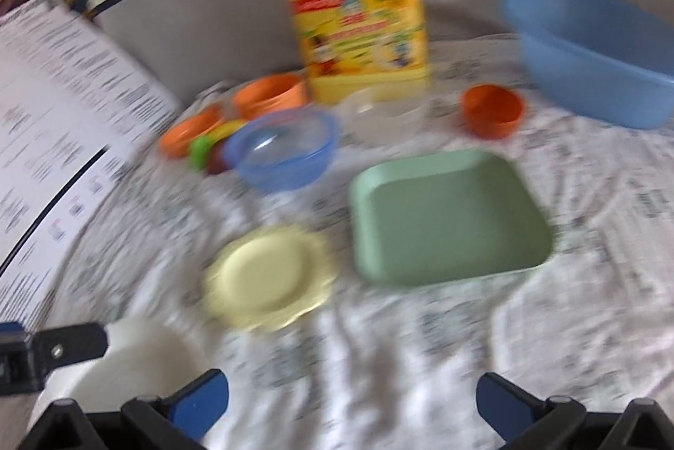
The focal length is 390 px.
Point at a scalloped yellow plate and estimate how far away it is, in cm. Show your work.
Location: (274, 275)
Edges: (209, 311), (328, 246)
Apparent span = √((328 - 209)² + (311 - 246)²) = 136 px
Physical span ≈ 9.9 cm
Distance from the camera = focal length × physical span / apparent span = 390 × 9.9 / 136 = 28.4 cm
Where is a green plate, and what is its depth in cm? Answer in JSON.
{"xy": [444, 216], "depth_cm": 29.1}
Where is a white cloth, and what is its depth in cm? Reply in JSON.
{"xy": [640, 303], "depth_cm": 20.6}
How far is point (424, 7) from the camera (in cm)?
44.7
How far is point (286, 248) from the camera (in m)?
0.295
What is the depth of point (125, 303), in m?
0.300
